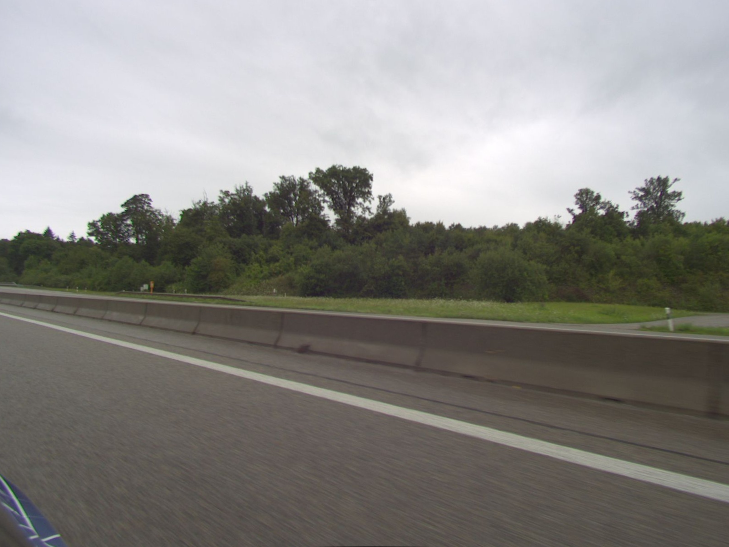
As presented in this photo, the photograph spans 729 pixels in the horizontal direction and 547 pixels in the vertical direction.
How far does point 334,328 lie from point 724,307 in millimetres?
89340

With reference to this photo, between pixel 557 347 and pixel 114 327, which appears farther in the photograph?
pixel 114 327

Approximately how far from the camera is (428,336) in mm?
7565

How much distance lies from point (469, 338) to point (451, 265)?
243 ft

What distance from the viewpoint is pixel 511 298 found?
50.6m

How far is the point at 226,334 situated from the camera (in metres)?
11.9

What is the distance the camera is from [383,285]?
258ft

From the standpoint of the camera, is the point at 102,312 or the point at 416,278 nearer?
the point at 102,312

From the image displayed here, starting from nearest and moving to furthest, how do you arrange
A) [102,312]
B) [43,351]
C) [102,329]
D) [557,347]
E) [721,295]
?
[557,347], [43,351], [102,329], [102,312], [721,295]

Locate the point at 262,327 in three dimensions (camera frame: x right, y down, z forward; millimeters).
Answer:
(-2425, 1260, 10917)

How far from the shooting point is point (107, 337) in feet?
41.3

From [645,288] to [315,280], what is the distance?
2243 inches

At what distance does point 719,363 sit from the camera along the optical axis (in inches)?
193

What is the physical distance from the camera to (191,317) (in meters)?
13.4

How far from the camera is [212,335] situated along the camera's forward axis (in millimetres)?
12197

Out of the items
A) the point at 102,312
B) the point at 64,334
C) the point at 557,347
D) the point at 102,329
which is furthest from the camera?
the point at 102,312

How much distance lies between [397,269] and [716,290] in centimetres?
5289

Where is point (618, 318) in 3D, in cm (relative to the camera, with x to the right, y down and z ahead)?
(1825, 312, 3220)

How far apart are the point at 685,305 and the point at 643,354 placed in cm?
8605

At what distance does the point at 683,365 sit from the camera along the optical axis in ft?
16.8

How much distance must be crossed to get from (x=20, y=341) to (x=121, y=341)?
8.65 ft

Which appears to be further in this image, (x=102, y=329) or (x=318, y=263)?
(x=318, y=263)

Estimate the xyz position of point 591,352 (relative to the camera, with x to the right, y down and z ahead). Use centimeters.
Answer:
(295, 99, 582)
